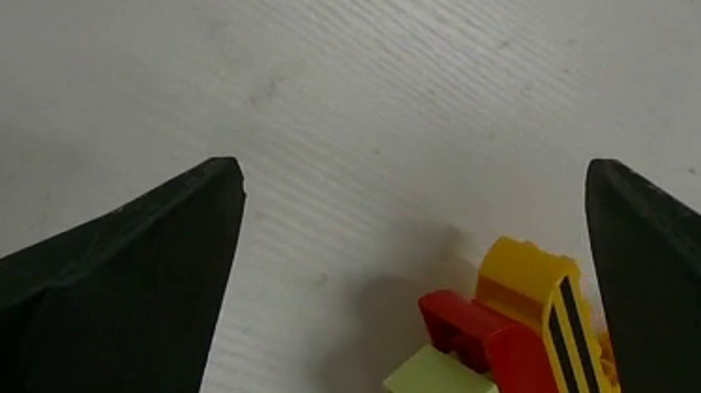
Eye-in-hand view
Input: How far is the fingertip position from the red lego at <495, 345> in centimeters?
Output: 7.6cm
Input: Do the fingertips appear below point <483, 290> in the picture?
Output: no
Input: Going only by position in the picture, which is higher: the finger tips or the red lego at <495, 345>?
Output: the finger tips
